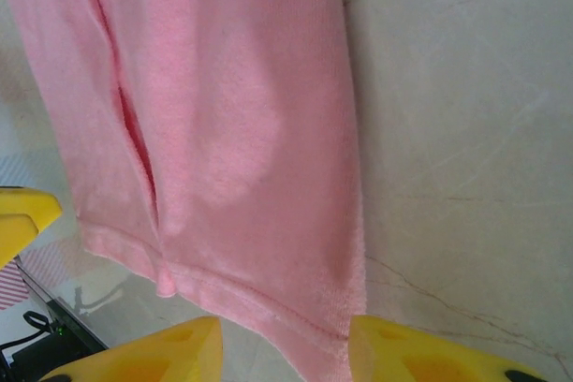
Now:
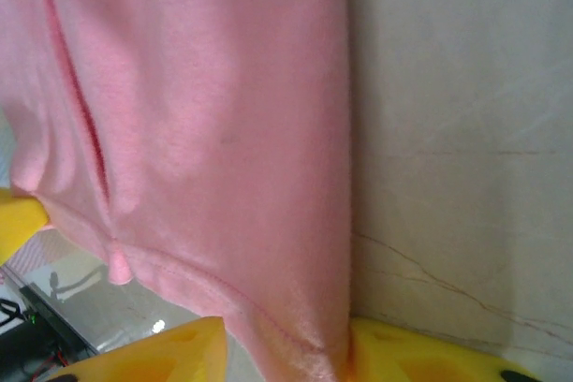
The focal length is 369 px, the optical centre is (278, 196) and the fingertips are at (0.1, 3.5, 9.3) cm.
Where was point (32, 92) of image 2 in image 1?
[90, 131]
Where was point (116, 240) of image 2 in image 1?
[163, 258]
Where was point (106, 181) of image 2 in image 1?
[157, 208]
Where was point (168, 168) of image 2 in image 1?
[213, 198]
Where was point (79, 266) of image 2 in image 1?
[104, 281]
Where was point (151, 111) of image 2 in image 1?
[200, 154]
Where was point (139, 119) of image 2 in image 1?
[189, 160]
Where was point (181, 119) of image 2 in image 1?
[227, 161]
